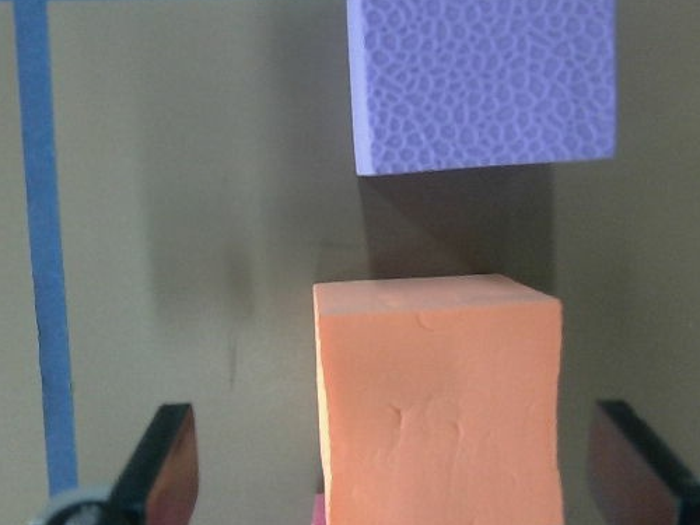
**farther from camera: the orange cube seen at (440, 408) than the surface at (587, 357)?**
No.

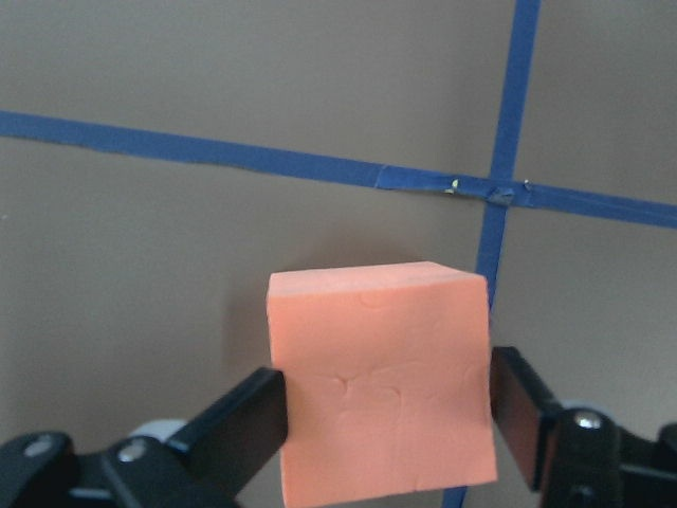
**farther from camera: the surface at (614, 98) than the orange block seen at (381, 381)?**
Yes.

